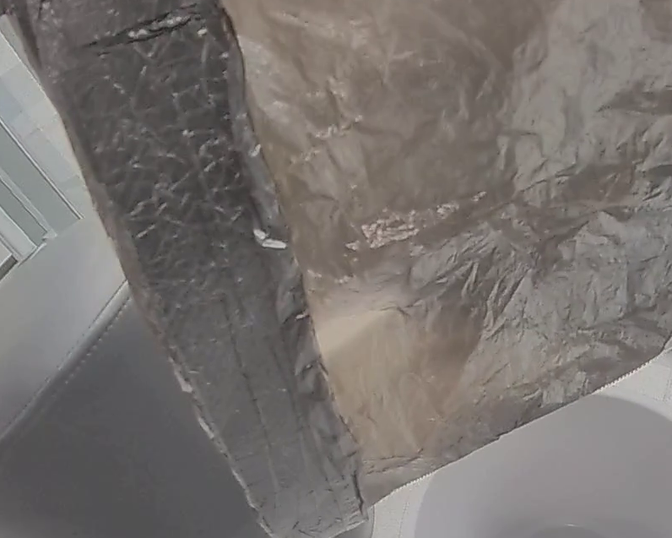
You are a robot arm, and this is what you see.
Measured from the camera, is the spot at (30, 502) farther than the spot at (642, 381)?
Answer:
no
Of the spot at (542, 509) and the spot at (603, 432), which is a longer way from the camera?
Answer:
the spot at (542, 509)
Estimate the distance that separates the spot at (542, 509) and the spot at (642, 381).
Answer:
0.245 m
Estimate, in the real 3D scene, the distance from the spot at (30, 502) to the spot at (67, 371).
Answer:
0.092 m
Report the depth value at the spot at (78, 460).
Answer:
0.223 m
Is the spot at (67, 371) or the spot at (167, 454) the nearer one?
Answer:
the spot at (67, 371)
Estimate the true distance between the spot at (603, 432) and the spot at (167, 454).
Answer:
0.324 m
